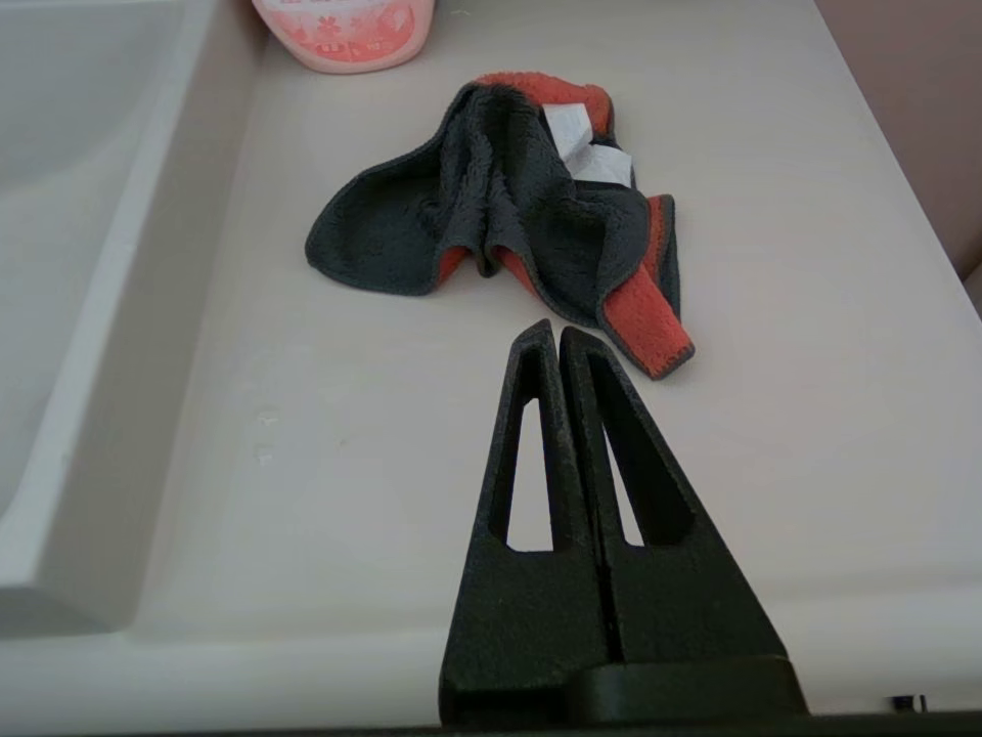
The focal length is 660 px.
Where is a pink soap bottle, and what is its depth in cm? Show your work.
Position in the image: (347, 37)
Endpoints: (277, 36), (426, 36)
Apparent span = 426 − 277 = 149 px
True span ≈ 8.6 cm
Distance = focal length × true span / apparent span = 660 × 8.6 / 149 = 38.1 cm
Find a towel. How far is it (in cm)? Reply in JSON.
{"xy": [479, 198], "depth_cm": 30.9}
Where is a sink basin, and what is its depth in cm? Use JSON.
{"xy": [51, 126], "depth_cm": 41.1}
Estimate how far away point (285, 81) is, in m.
0.399
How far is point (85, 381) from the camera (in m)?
0.241
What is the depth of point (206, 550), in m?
0.263
